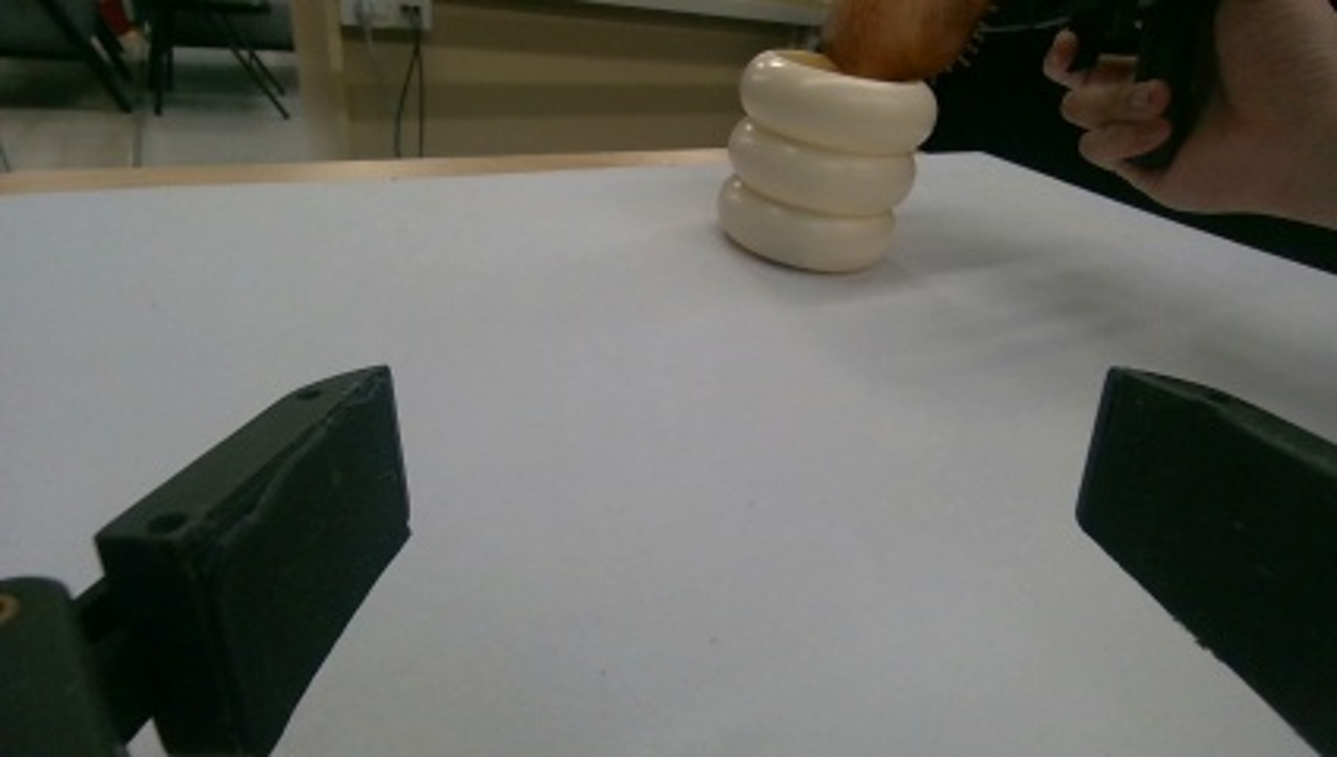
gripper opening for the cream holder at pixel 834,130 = 9.8 cm.
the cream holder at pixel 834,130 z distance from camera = 33.2 cm.
